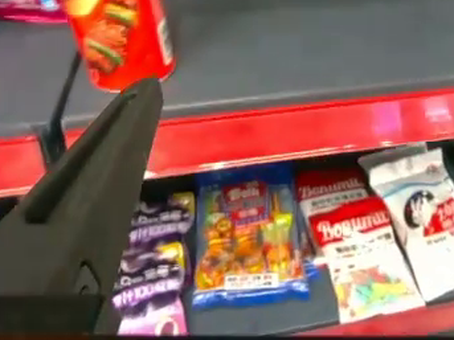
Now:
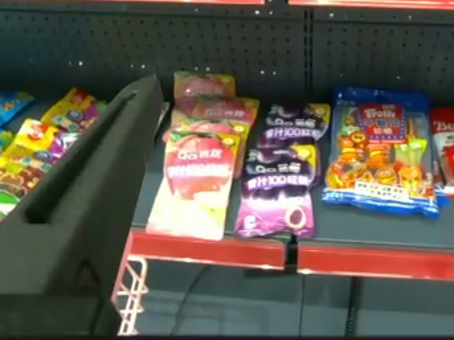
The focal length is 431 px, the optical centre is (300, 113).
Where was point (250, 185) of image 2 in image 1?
[115, 304]
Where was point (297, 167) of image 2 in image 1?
[165, 270]
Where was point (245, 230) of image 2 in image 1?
out of view
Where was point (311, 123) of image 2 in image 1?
[177, 215]
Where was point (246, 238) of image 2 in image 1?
out of view
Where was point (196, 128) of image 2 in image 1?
hidden
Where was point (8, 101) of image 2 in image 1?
out of view
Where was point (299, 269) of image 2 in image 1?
out of view
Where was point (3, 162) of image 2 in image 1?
out of view
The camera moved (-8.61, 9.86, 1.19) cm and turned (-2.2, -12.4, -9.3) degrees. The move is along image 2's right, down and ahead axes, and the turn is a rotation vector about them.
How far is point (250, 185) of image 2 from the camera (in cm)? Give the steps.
In image 1: (115, 304)
Lens distortion: small
With the camera's turn undone = (115, 304) rotated by (2.2, 12.4, 9.3) degrees = (195, 250)
Shift in y = 250 − 185 = 65 px
Pixels from centre = 250 − 113 = 137 px
Depth = (focal length × move down − pixels from centre × move ahead) / shift = (431 × 9.86 − 137 × 1.19) / 65 = (4249.66 − 163.03) / 65 = 4086.63 / 65 = 62.9 cm
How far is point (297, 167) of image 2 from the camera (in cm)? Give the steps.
In image 1: (165, 270)
Lens distortion: small
With the camera's turn undone = (165, 270) rotated by (2.2, 12.4, 9.3) degrees = (242, 230)
Shift in y = 230 − 167 = 63 px
Pixels from centre = 230 − 113 = 117 px
Depth = (focal length × move down − pixels from centre × move ahead) / shift = (431 × 9.86 − 117 × 1.19) / 63 = (4249.66 − 139.23) / 63 = 4110.43 / 63 = 65.2 cm
